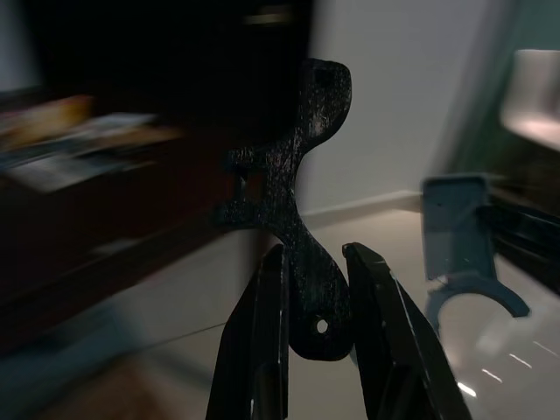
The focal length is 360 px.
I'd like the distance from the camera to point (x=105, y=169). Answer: 540 mm
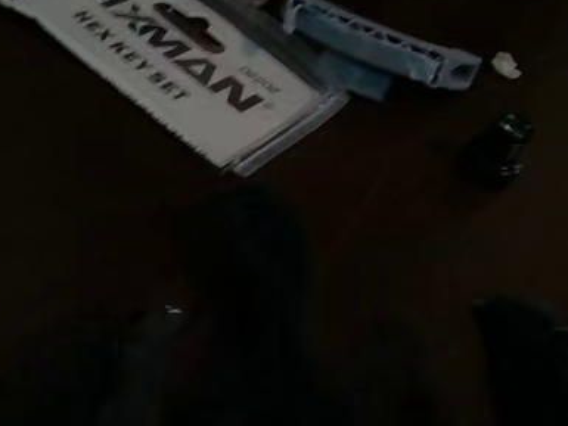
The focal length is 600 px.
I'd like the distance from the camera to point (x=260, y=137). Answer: 174 mm
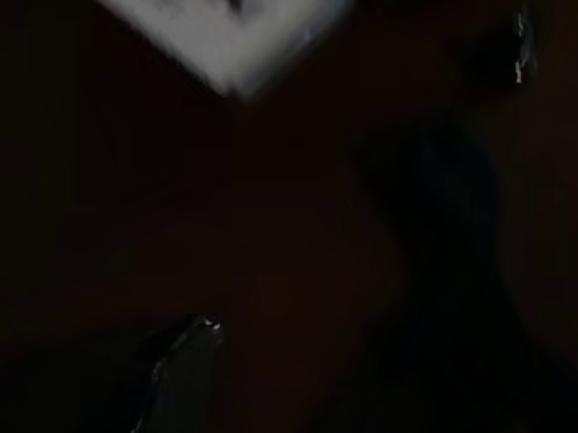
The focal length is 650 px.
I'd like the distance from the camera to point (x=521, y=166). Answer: 170 mm
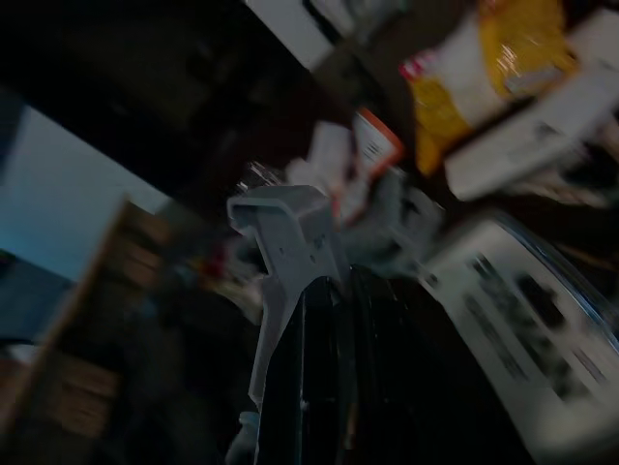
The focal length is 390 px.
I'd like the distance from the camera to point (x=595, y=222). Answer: 164 mm
